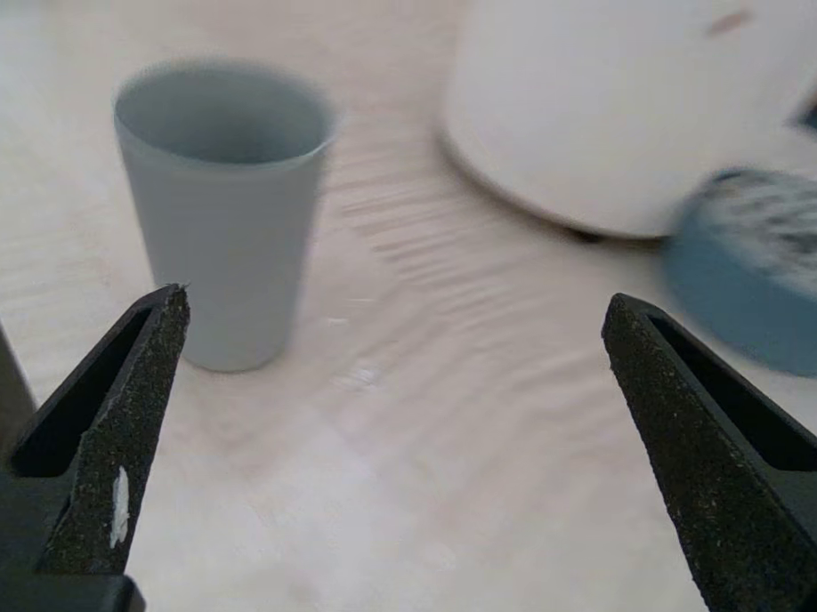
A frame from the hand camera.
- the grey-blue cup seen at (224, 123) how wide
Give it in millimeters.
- 69 mm.
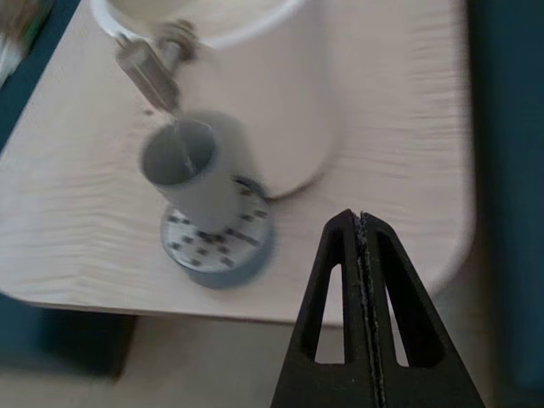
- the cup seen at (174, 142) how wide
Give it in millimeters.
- 68 mm.
